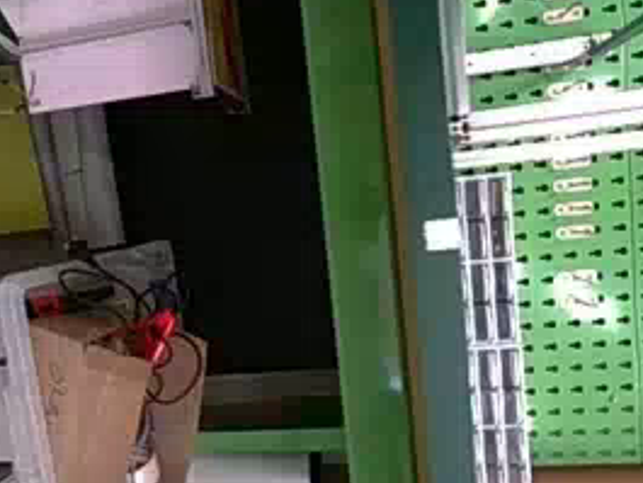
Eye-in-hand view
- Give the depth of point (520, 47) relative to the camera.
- about 44.2 inches
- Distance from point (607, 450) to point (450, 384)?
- about 43.1 inches
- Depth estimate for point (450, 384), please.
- about 13.3 inches
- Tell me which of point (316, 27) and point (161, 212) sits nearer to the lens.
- point (316, 27)
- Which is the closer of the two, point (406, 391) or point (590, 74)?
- point (406, 391)
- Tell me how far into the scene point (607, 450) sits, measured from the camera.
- about 47.4 inches
